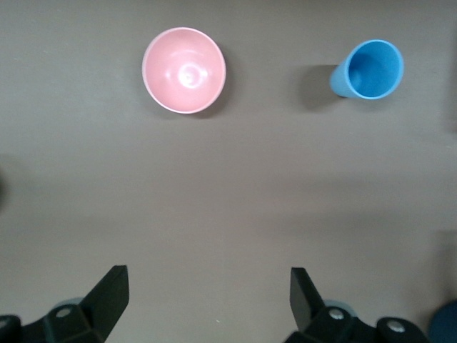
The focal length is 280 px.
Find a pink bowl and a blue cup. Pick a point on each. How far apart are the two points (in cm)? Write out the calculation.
Pink bowl: at (183, 61), depth ≈ 47.8 cm
Blue cup: at (370, 73), depth ≈ 45.9 cm
Difference across the image ≈ 31.7 cm
Depth difference = 47.8 − 45.9 = 1.9 cm
Total distance = √(difference across the image² + depth difference²) = √(31.7² + 1.9²) = 31.8 cm
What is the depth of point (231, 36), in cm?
48.1
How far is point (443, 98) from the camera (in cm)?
49.3
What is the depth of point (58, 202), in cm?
53.7
